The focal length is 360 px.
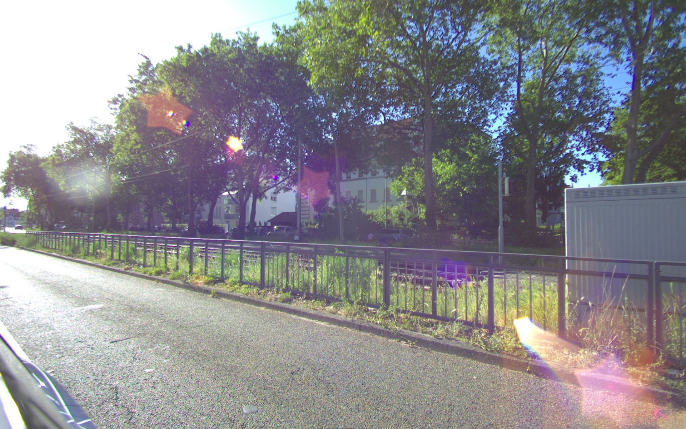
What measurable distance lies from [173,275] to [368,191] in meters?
42.9

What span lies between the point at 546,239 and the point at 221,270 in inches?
787

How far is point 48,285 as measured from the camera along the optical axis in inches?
338

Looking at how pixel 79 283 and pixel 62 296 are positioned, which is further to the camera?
pixel 79 283

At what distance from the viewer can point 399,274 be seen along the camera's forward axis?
38.0 feet

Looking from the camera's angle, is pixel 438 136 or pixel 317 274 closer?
pixel 317 274

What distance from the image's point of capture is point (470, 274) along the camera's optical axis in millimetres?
11714

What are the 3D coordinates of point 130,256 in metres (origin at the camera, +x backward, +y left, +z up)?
(-12.34, 7.19, -1.45)

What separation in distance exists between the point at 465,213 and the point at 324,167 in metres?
15.6

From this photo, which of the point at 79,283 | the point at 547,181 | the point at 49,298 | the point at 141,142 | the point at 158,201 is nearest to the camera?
the point at 49,298

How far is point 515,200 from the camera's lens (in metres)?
38.8

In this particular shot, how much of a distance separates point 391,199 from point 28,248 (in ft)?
123

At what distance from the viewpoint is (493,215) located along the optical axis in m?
36.7

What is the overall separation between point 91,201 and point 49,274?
72.6 metres

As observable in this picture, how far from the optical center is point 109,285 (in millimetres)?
8405

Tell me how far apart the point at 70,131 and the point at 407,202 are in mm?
53164

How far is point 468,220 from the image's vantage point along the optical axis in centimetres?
3909

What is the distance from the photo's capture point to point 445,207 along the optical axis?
3843 cm

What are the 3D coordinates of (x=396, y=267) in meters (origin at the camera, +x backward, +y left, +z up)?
(-13.58, -2.22, -2.00)

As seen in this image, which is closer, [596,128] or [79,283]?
[79,283]

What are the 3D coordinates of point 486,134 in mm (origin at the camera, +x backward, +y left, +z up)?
(-26667, -11167, 5710)

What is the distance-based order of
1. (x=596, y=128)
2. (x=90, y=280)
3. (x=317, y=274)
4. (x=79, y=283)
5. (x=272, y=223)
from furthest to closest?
(x=272, y=223) → (x=596, y=128) → (x=317, y=274) → (x=90, y=280) → (x=79, y=283)

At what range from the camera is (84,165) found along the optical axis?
192 feet
